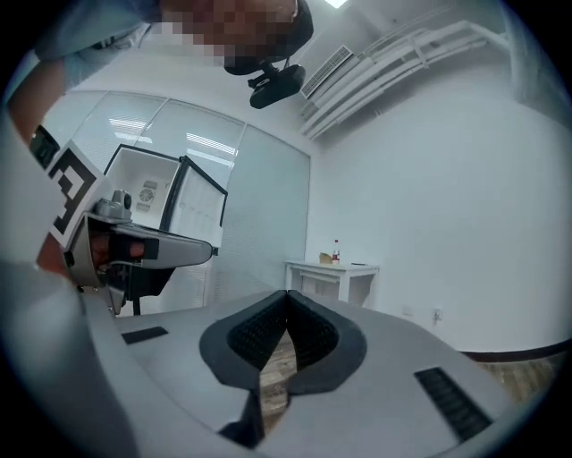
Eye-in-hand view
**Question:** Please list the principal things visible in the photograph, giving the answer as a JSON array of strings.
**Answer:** ["gripper jaws", "second hand-held gripper", "black-and-white square marker", "person wearing a head-mounted device", "white table", "bottle", "glass partition", "ceiling pipes", "white wall", "wall outlet"]

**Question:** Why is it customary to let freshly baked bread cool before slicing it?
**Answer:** Cooling allows the crumb to set, so that the bread slices cleanly rather than becoming gummy.

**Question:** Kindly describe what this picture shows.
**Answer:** A wide-angle view from a gripper shows a white room with a glass partition, a small white table in the corner, exposed pipes overhead, and a person with a blurred face on the left beside another gripping device.

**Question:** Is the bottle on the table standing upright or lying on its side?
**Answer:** The bottle is standing upright.

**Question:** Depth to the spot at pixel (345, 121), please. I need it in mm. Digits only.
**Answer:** 1806

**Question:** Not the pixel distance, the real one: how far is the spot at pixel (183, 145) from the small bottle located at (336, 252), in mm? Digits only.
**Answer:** 1862

